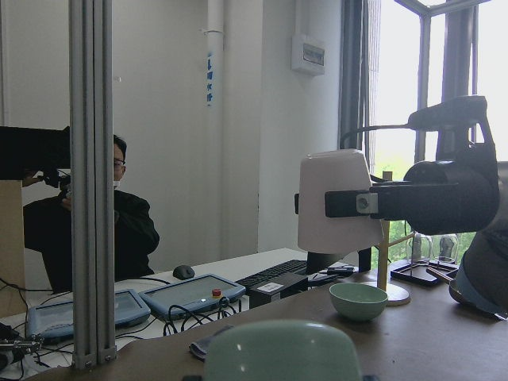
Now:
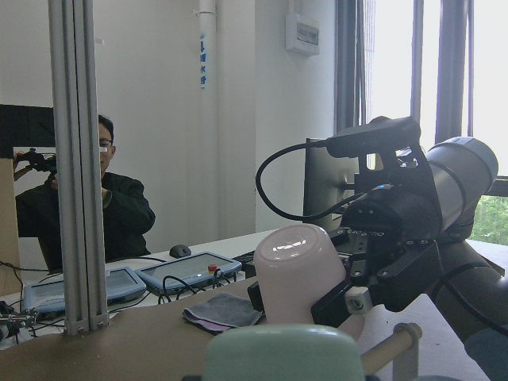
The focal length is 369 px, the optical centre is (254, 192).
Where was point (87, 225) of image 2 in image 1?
[98, 259]
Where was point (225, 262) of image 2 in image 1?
[228, 286]
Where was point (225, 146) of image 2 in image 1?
[229, 163]
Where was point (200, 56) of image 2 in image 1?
[207, 74]
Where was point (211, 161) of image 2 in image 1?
[215, 177]
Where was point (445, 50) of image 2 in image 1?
[449, 73]
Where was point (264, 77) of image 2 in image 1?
[270, 96]
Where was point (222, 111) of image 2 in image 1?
[227, 128]
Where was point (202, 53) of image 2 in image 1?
[208, 71]
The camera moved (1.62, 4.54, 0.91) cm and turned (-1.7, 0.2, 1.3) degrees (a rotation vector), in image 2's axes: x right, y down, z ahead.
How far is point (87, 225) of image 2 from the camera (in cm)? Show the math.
Same point in image 1: (98, 259)
Lens distortion: small
Corrected for the turn = (98, 259) rotated by (1.7, -0.2, -1.3) degrees = (99, 251)
Shift in y = 251 − 225 = 26 px
Pixels from centre = 251 − 192 = 59 px
Depth = (focal length × move down − pixels from centre × move ahead) / shift = (369 × 4.54 − 59 × 0.91) / 26 = (1675.26 − 53.69) / 26 = 1621.57 / 26 = 62.4 cm
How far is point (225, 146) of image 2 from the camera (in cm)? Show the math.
Same point in image 1: (229, 163)
Lens distortion: small
Corrected for the turn = (229, 163) rotated by (1.7, -0.2, -1.3) degrees = (227, 153)
Shift in y = 153 − 146 = 7 px, too small to triangulate
Depth ≈ 277.8 cm
